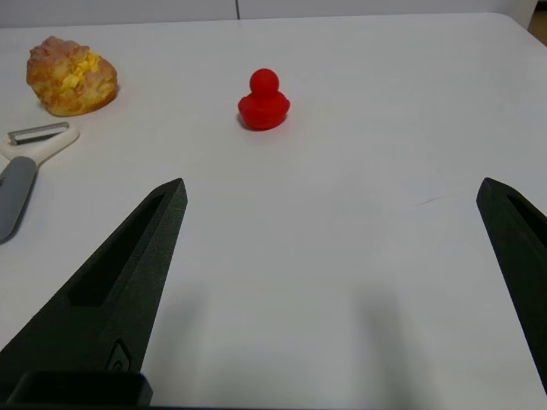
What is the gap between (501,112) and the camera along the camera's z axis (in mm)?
370

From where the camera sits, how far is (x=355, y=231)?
270 mm

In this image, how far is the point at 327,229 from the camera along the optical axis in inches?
10.75

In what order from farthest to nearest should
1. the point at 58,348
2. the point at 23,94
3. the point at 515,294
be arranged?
the point at 23,94 > the point at 515,294 > the point at 58,348

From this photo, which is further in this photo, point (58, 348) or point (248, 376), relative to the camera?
point (248, 376)

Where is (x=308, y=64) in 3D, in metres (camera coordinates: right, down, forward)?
(0.044, -0.176, 0.480)

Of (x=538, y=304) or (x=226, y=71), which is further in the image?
(x=226, y=71)

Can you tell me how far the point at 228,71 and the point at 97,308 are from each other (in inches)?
17.25

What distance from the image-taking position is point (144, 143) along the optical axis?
1.222 feet

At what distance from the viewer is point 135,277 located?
9.6 centimetres

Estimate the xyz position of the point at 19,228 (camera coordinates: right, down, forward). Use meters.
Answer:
(-0.189, 0.017, 0.298)

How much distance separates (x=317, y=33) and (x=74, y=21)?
15.57 inches

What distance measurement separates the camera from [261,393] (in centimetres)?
19.6

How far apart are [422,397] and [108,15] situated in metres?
0.684

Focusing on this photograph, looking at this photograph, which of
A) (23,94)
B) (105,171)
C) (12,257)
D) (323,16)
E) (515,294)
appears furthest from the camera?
(323,16)

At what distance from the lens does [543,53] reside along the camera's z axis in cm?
46.4

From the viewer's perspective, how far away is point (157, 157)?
0.354m

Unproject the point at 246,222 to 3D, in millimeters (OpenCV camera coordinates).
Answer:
(-19, 13, 285)

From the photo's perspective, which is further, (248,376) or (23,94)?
(23,94)

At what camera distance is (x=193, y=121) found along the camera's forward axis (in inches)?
15.62

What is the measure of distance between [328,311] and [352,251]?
0.161ft

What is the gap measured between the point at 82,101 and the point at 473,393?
0.424m

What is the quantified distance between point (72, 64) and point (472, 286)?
0.413m
